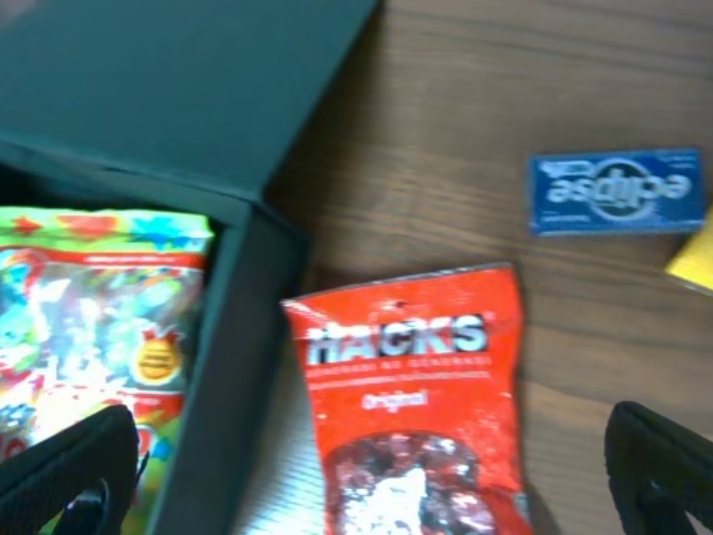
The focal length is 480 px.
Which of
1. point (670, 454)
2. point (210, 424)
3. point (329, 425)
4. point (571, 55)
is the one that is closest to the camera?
point (670, 454)

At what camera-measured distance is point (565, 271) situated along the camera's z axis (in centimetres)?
24.3

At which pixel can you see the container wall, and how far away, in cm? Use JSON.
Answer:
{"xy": [235, 327], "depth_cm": 20.9}

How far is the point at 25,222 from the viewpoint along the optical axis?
281 millimetres

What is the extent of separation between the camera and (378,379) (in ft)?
0.74

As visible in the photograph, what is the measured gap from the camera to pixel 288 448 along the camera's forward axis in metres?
0.25

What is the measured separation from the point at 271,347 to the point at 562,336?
0.15 m

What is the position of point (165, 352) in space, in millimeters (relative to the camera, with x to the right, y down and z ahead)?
(-100, 45, 255)

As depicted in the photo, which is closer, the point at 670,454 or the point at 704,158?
the point at 670,454

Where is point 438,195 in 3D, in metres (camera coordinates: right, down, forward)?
(0.045, -0.039, 0.261)

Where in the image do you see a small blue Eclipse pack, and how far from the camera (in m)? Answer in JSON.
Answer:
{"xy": [618, 189], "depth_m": 0.223}

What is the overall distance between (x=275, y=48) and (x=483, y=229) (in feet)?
0.47

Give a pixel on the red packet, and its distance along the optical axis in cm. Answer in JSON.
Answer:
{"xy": [404, 401], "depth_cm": 21.9}

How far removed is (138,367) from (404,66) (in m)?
0.22

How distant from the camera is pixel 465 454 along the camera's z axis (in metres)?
0.21

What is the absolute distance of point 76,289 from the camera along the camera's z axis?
0.860 feet

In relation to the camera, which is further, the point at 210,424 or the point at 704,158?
the point at 704,158

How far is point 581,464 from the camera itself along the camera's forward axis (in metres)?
0.23

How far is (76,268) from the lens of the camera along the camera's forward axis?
10.50 inches

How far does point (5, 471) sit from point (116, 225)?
22.5 centimetres
